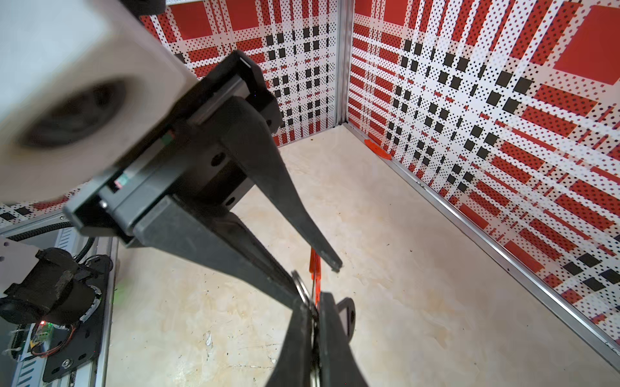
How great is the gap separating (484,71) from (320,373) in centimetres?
52.7

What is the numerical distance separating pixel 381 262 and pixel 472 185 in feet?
0.935

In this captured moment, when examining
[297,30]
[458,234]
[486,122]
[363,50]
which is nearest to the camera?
[486,122]

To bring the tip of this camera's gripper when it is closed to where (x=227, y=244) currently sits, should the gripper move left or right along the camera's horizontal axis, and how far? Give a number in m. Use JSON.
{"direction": "left", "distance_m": 0.036}

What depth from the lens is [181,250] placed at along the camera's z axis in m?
0.090

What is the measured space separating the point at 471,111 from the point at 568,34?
16.1 cm

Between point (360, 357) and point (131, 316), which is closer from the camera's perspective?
point (360, 357)

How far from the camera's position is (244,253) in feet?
0.318

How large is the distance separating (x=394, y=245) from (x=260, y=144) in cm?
45.1

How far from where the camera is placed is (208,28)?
508 mm

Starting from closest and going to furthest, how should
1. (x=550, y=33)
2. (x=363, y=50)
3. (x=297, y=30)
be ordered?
(x=550, y=33) < (x=297, y=30) < (x=363, y=50)

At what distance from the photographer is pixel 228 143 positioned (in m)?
0.094

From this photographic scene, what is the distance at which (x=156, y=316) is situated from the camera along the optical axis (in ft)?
1.316

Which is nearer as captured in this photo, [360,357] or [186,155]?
[186,155]

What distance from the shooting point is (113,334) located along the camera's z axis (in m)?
0.385

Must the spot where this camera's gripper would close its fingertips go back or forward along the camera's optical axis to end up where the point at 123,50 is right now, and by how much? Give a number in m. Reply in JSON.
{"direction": "back", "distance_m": 0.056}

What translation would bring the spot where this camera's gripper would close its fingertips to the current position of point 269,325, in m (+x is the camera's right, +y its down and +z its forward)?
(-0.076, 0.177, 0.290)

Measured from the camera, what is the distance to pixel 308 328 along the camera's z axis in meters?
0.073

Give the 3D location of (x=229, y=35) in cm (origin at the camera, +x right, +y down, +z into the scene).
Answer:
(-20.9, -35.5, 53.6)

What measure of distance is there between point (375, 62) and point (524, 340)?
655 mm

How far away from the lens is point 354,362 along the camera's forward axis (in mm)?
61

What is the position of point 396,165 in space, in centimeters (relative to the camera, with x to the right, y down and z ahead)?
(25.6, -6.9, 67.0)

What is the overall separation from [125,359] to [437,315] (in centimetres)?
53.8

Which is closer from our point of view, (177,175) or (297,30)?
(177,175)

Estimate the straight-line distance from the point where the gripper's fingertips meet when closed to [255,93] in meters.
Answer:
0.104

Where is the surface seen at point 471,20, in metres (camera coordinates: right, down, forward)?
(0.285, -0.284, 0.389)

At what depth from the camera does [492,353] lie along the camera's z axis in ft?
1.139
